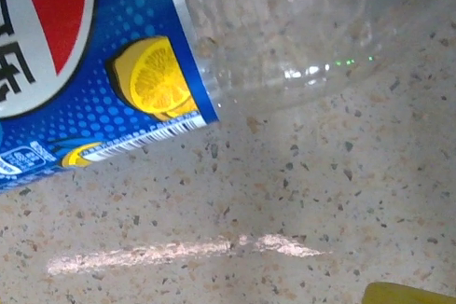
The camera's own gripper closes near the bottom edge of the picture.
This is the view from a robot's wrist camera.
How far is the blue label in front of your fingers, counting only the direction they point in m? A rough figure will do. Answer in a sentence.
To be level with the blue label, the gripper must still advance 0.01m.

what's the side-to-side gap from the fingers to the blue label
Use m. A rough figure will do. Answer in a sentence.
The off-center distance of the blue label from the gripper centerline is 0.03m to the left.

